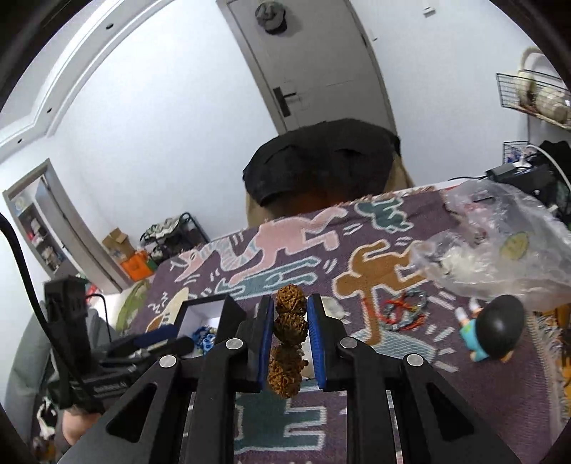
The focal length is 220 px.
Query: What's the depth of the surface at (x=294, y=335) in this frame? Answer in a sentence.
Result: The surface at (x=294, y=335) sits about 0.118 meters away.
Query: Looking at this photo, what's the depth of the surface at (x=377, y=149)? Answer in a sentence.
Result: It's roughly 0.543 meters from the lens.
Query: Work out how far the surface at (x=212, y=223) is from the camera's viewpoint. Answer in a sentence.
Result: That's 1.995 meters.
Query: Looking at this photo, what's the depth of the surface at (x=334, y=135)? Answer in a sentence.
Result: It's roughly 0.595 meters from the lens.
